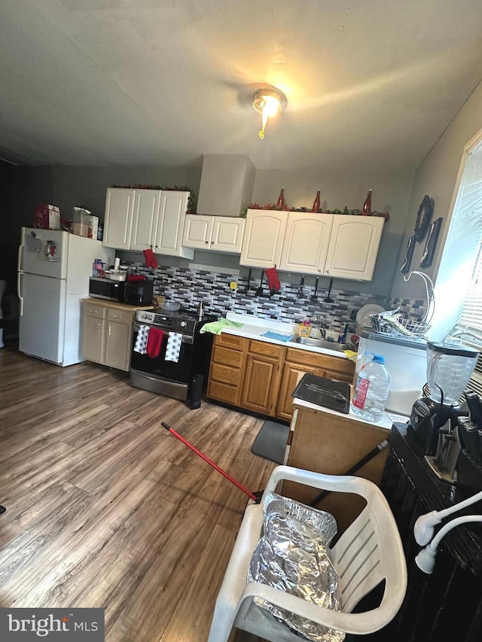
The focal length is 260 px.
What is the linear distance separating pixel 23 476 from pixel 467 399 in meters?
2.32

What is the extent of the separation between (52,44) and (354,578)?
3.20m

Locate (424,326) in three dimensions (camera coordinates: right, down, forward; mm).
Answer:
(1006, 29, 1399)

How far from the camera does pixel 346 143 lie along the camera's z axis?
230 centimetres

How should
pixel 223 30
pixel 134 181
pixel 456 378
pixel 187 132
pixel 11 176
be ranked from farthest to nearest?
pixel 11 176, pixel 134 181, pixel 187 132, pixel 223 30, pixel 456 378

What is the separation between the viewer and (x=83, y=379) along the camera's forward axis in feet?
9.85

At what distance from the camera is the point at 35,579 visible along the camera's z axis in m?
1.09

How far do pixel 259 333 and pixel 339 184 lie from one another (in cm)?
189

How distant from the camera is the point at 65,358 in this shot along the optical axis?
10.6 feet

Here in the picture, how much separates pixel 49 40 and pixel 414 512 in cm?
310

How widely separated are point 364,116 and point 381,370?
6.21 ft

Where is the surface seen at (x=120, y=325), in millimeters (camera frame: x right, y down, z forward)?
(-1466, 55, 3115)

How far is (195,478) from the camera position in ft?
5.81

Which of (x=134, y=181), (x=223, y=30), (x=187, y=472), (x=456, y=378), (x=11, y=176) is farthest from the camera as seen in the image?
(x=11, y=176)

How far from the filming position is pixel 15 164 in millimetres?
4137

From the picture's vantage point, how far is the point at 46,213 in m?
3.14

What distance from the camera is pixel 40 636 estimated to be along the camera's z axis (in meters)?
0.91

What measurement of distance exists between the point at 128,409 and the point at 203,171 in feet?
8.97

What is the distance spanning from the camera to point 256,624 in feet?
2.54

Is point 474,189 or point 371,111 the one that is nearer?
point 474,189

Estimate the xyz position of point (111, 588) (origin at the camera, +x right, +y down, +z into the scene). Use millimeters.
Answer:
(-555, 1152, 1097)

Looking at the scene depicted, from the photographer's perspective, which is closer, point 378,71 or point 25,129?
point 378,71

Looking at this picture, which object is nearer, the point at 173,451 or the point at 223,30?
the point at 223,30
